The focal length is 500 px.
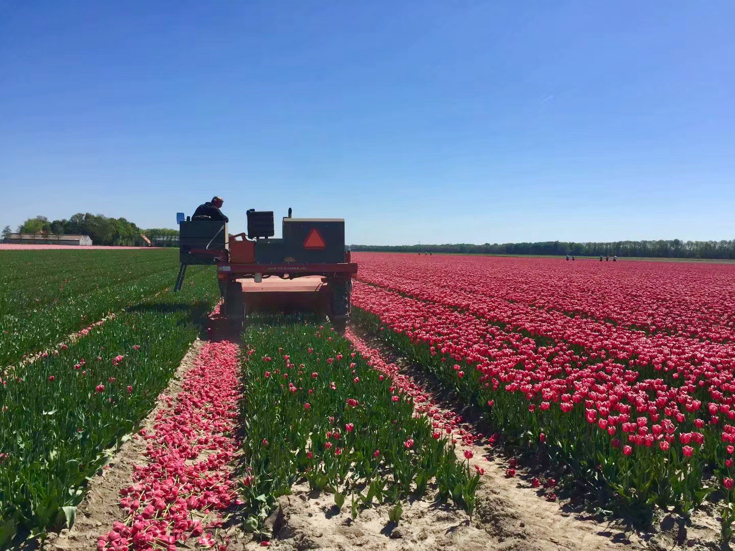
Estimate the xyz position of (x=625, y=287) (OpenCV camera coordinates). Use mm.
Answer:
(11388, 529, 22141)

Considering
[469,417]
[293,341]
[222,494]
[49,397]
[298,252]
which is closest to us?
[222,494]

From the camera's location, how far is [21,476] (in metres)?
3.54

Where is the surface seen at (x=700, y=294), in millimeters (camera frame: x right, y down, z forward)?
(12501, 718, 18828)

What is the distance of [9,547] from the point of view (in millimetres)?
3303

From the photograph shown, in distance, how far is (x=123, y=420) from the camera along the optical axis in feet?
16.4

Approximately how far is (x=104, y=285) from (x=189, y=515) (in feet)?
66.9

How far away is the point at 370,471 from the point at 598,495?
196 centimetres

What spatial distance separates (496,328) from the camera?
10797 millimetres

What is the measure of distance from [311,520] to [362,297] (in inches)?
592

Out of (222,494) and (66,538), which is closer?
(66,538)

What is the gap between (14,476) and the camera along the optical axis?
3.55m

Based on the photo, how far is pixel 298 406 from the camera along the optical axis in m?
6.01

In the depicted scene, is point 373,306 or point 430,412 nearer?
point 430,412

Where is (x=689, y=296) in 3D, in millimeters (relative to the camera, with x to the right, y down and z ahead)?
(11657, 766, 18141)

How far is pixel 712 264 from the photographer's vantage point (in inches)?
2274

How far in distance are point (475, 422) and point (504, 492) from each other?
2234 millimetres

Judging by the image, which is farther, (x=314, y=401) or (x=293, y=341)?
(x=293, y=341)

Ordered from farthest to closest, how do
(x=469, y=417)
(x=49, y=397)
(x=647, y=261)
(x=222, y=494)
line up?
1. (x=647, y=261)
2. (x=469, y=417)
3. (x=49, y=397)
4. (x=222, y=494)

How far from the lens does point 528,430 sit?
5516 mm

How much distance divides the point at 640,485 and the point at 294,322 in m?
9.99

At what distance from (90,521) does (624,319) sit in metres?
12.3

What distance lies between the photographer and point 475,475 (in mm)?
4387
